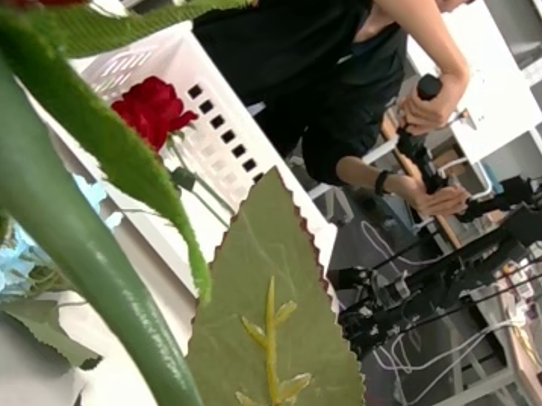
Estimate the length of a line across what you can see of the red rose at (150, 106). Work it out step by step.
Physical size ≈ 7.0 cm
Opposite edges: (134, 87), (172, 132)
Size in pixels = √((172 − 134)² + (132 − 87)²) = 59 px
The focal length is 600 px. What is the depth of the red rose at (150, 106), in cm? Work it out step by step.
Distance = focal length × physical size / size in pixels = 600 × 7.0 / 59 = 71.2 cm
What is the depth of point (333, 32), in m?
1.19
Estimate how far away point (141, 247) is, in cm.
67.3
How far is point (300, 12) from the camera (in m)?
1.18
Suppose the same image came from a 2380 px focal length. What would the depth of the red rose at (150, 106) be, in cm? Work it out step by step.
Distance = focal length × physical size / size in pixels = 2380 × 7.0 / 59 = 282.4 cm
